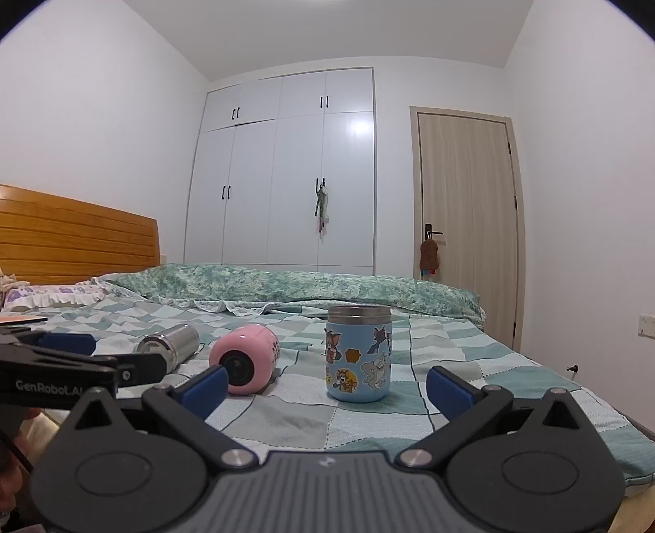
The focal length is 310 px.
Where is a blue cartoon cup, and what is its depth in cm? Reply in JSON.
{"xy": [358, 332], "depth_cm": 33.4}
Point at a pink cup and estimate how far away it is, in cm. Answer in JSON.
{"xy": [249, 352], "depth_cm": 34.4}
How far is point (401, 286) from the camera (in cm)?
112.8
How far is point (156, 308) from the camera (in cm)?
100.6
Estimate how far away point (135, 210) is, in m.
1.912
